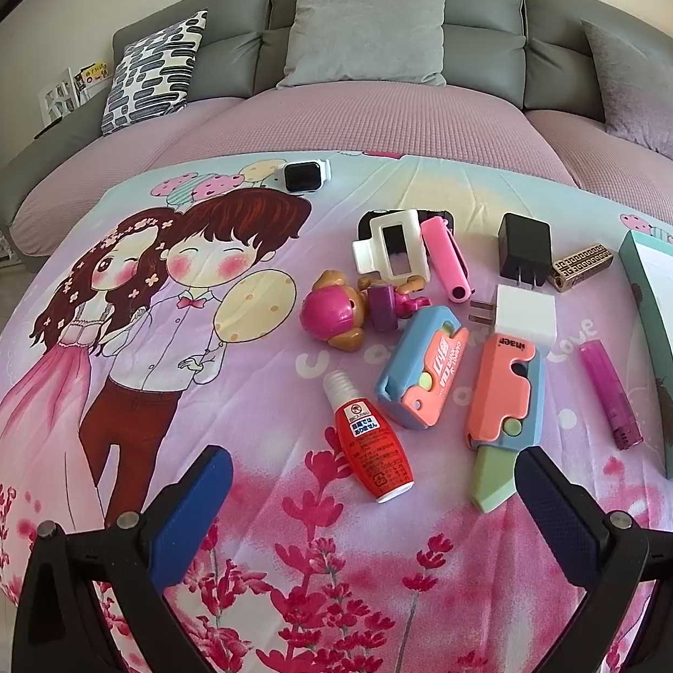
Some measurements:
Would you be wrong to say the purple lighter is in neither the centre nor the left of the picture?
No

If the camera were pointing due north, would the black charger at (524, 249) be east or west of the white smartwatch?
East

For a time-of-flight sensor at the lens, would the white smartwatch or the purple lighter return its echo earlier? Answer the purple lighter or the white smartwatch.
The purple lighter

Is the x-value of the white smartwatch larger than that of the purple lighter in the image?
No

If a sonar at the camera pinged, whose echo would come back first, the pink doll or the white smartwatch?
The pink doll

